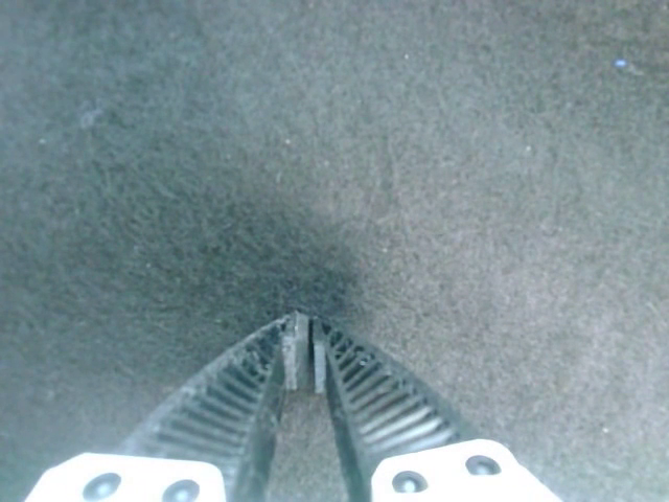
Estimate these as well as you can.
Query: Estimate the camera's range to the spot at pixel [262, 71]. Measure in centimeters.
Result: about 13.9 centimeters
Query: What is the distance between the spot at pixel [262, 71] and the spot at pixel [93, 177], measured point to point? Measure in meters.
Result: about 0.059 meters
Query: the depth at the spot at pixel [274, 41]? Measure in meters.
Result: about 0.138 meters
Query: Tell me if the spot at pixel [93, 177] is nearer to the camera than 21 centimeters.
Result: yes
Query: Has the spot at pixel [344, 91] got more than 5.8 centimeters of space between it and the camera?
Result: yes
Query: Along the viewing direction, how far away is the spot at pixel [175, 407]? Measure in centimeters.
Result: about 9.2 centimeters
